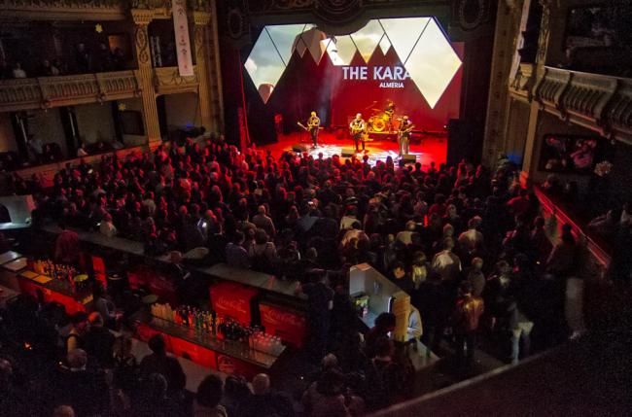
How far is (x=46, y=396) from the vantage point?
497cm

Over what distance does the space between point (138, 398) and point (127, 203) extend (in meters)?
5.86

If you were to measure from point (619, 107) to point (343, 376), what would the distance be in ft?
19.8

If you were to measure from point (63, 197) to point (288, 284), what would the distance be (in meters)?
6.27

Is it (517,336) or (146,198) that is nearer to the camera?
(517,336)

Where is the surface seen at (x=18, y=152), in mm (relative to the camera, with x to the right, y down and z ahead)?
(-10752, -2041, 15578)

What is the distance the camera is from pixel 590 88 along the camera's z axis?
7.84 metres

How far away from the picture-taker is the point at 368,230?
26.3ft

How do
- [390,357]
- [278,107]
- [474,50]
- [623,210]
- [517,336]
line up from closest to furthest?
1. [390,357]
2. [517,336]
3. [623,210]
4. [474,50]
5. [278,107]

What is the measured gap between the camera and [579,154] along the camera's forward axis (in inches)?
394

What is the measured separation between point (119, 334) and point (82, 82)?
1249cm

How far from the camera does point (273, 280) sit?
6652 mm

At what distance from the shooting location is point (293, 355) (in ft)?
20.7

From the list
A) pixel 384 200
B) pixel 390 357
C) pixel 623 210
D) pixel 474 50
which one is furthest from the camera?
pixel 474 50

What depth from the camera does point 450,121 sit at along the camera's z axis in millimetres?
14164

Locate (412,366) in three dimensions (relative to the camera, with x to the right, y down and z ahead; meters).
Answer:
(1.07, 1.75, 4.76)

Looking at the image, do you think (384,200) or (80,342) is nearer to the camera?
(80,342)

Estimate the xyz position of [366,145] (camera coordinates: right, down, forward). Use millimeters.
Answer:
(2347, -2962, 20172)

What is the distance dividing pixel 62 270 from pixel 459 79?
1739 centimetres

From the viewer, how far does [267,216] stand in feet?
28.8

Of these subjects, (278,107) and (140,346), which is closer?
(140,346)

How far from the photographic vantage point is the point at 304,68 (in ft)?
72.1

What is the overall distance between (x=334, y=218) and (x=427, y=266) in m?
2.56
